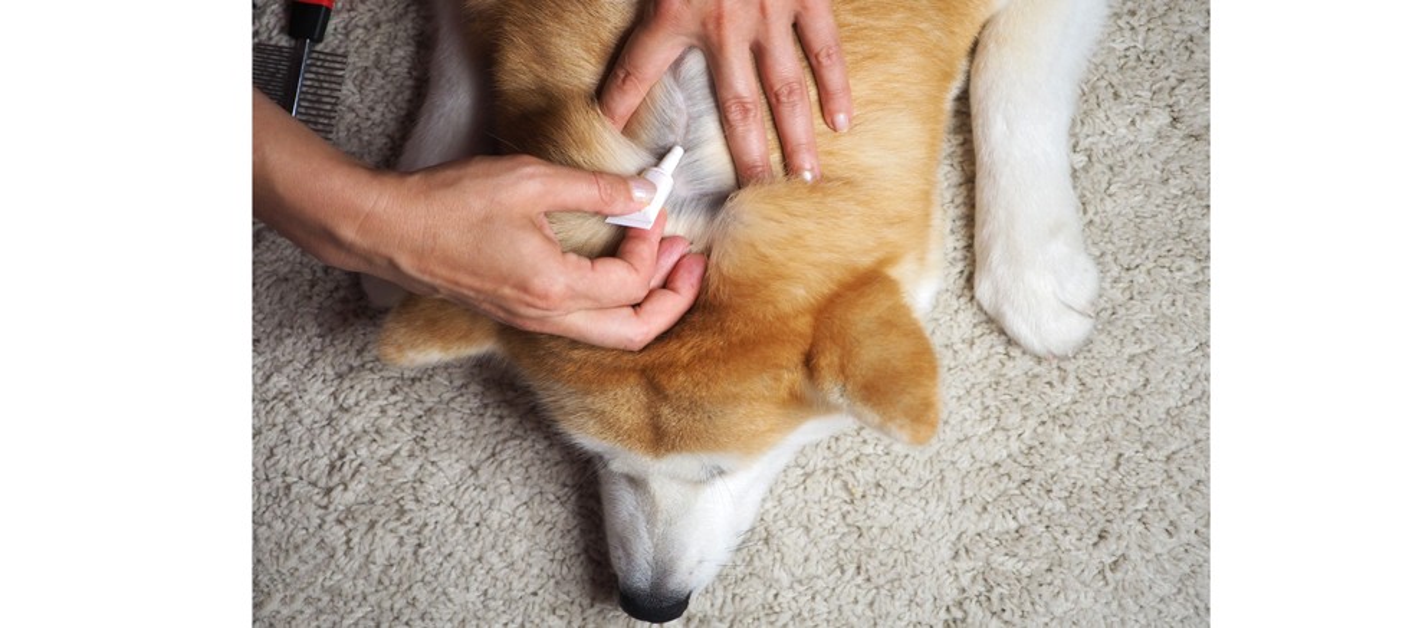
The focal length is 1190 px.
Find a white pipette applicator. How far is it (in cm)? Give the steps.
Position in the image: (660, 191)
Endpoints: (631, 226), (682, 148)
Size in the image = sqrt((682 - 631)**2 + (226 - 148)**2) = 93 px
True size ~ 4.6 cm
Depth = focal length * true size / size in the image = 1190 * 4.6 / 93 = 58.9 cm
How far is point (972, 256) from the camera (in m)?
0.835
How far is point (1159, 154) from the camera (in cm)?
84.7
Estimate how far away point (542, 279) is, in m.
0.568
